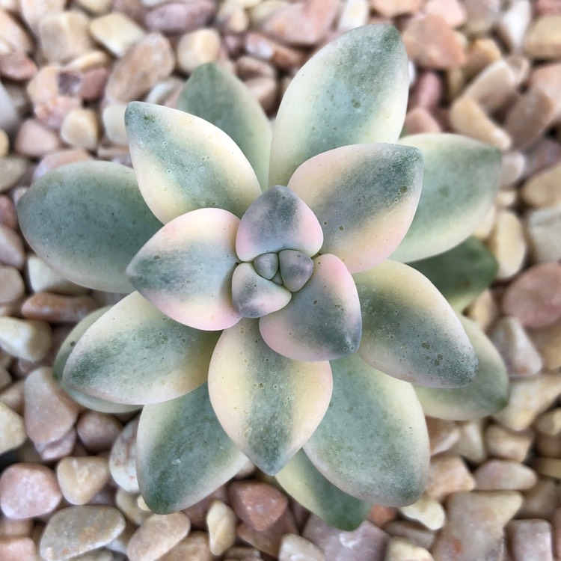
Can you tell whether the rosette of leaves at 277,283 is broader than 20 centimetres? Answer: No.
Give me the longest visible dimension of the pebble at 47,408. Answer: I'd say 1.7 centimetres.
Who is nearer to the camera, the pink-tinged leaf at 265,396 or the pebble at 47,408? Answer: Going with the pink-tinged leaf.
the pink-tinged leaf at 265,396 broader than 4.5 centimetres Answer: No.
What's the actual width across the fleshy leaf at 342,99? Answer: Approximately 2.2 centimetres.
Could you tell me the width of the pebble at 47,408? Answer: Something like 1.2 centimetres.
